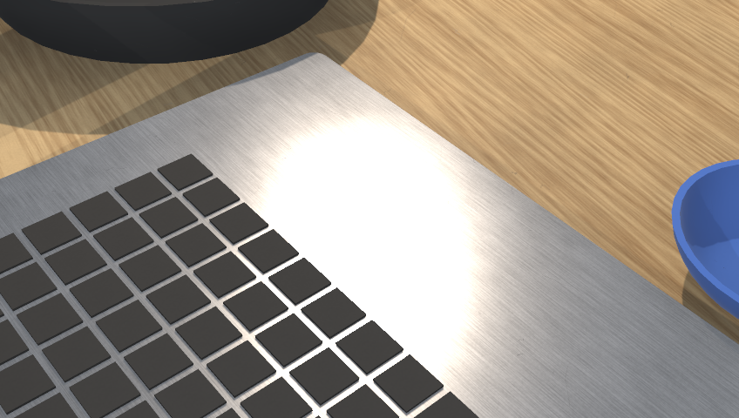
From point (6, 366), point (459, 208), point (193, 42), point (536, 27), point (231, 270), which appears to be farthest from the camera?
point (536, 27)

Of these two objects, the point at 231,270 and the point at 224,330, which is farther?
the point at 231,270

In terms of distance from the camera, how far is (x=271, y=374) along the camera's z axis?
0.285 metres

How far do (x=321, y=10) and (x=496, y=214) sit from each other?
18.9 cm

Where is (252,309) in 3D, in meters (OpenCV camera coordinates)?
(-0.040, 0.034, 0.304)

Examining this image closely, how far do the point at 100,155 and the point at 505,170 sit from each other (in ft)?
0.559

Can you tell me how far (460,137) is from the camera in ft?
1.317

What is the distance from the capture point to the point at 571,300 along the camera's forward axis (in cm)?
31.4

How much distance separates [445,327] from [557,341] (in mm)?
38

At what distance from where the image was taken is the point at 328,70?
0.415m

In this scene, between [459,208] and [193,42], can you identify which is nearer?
[459,208]

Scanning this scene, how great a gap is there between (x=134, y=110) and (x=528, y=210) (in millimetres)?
185

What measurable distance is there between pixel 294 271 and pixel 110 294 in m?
0.064

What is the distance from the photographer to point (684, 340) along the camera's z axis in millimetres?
302

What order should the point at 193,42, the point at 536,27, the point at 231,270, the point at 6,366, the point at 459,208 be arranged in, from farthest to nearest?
the point at 536,27 → the point at 193,42 → the point at 459,208 → the point at 231,270 → the point at 6,366

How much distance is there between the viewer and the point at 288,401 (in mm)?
276

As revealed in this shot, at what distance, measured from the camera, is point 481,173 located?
1.194 ft

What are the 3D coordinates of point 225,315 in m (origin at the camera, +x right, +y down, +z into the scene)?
(-0.049, 0.036, 0.302)

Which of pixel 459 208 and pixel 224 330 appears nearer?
pixel 224 330

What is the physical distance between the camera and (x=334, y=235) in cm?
33.4

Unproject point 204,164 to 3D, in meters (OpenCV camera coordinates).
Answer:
(-0.067, -0.018, 0.362)

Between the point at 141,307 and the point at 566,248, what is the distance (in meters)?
0.156

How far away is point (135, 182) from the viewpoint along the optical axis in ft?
1.148
